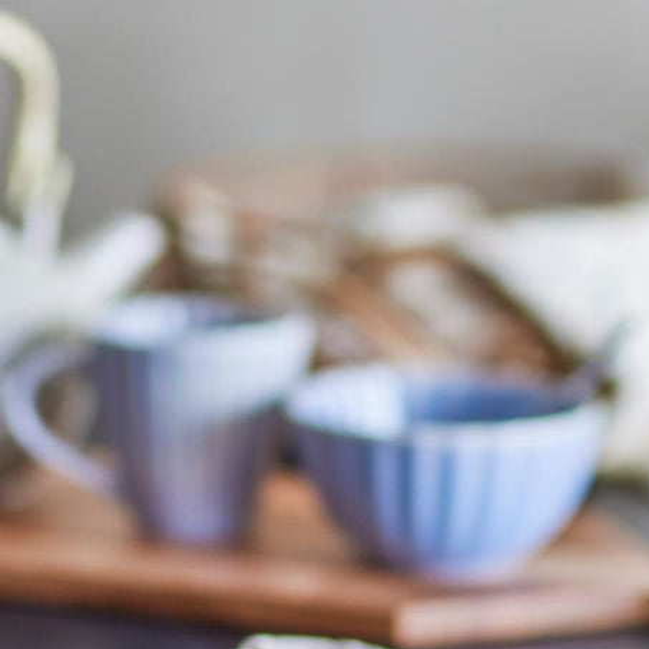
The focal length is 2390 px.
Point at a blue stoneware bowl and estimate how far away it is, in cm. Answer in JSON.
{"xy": [444, 464], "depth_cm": 94.9}
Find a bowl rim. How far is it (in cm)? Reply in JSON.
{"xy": [450, 429], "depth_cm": 97.3}
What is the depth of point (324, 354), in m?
1.13
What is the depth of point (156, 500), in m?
1.02
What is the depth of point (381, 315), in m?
1.12
